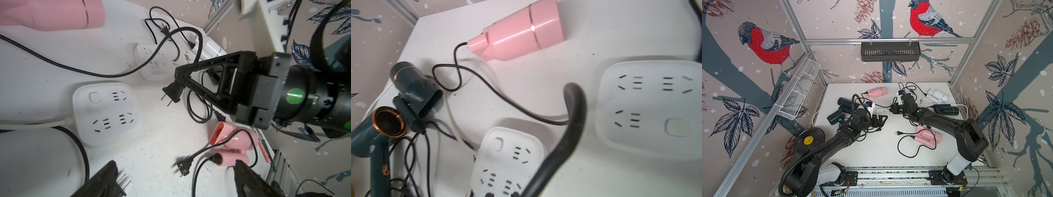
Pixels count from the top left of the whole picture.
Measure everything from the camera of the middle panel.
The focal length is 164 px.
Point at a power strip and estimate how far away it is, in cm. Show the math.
Pixel: (657, 108)
Edges: (657, 157), (661, 59)
Size in pixels = sqrt((661 - 657)**2 + (157 - 59)**2) = 98 px
True size ~ 10.0 cm
Distance = focal length * true size / size in pixels = 164 * 10.0 / 98 = 16.7 cm
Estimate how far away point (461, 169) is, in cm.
28.5
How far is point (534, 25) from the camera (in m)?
0.24
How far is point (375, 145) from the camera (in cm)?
35.0
